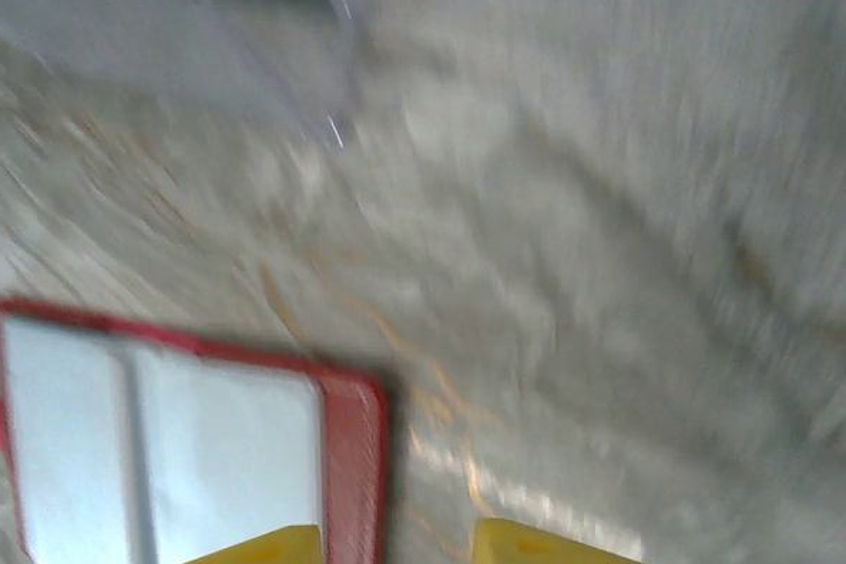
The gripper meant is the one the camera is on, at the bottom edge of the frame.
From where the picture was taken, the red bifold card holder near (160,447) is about sixteen centimetres away.
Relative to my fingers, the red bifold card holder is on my left.
